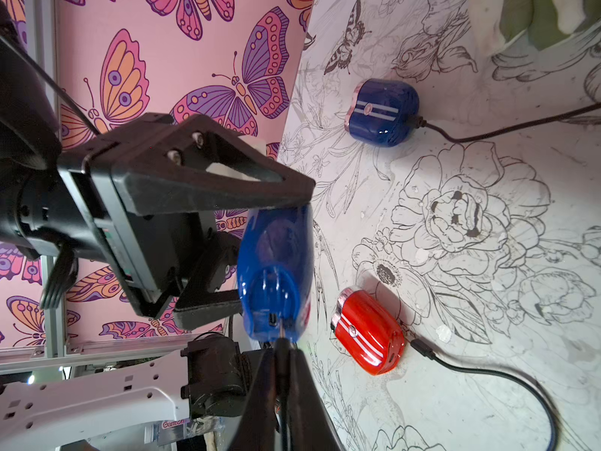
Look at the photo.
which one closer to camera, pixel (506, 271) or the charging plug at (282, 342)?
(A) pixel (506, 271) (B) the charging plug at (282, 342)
B
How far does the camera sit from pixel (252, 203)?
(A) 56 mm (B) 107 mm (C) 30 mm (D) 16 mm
B
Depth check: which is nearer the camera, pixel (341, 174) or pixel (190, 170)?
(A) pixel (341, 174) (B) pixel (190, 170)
B
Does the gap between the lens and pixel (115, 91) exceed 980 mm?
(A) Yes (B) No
B
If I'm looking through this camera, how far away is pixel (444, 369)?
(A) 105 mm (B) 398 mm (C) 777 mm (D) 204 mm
D
